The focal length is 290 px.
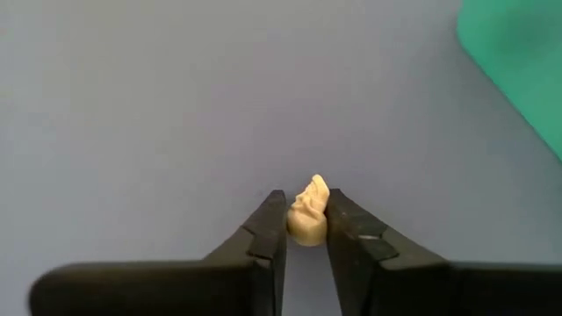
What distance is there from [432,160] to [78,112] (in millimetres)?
138

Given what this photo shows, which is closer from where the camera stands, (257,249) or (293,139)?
(257,249)

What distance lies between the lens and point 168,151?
4.30 inches

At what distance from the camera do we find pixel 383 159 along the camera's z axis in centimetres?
10.5

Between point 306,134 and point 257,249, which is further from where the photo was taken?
point 306,134

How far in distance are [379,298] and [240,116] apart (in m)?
0.077

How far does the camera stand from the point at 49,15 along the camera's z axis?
121mm

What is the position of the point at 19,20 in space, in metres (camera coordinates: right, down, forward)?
(-0.111, -0.058, 0.121)

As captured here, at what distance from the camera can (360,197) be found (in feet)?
0.339

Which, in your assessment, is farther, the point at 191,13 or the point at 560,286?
the point at 191,13

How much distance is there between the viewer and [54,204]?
0.108m

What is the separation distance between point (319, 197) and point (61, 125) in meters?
0.105

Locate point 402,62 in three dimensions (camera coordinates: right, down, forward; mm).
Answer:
(48, -37, 110)

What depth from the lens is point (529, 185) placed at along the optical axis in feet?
0.331

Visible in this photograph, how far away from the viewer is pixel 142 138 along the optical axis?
11.0 centimetres

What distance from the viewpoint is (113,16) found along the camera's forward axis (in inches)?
4.71

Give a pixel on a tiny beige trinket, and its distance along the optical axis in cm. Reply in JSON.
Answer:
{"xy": [307, 211], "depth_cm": 9.3}

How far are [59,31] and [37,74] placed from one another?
0.020 meters
